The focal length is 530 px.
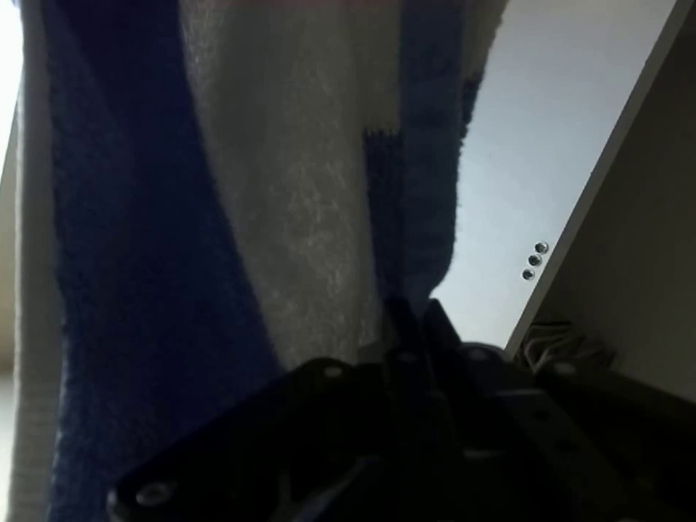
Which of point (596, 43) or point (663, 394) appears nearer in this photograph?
point (663, 394)

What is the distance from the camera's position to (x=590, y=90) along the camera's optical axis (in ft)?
3.240

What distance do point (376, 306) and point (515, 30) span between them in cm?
108.1

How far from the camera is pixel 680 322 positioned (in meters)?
1.401

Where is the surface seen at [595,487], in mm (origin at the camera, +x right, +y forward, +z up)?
(35, 78, -32)

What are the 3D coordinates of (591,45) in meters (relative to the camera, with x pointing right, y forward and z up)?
(0.440, 0.991, 0.391)

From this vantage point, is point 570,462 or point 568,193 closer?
point 570,462

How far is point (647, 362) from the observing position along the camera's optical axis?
1451mm

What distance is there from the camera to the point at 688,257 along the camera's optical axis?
139.4 centimetres

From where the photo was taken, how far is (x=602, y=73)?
0.977 metres

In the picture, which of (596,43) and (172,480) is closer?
(172,480)

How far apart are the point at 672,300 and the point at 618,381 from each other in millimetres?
1511

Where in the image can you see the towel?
(293, 189)

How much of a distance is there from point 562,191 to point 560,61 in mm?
247

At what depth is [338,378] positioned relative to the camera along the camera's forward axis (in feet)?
0.379

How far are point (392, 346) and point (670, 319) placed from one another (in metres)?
1.527

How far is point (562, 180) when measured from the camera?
100.0 cm

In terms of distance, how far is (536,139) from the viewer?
1.041 m
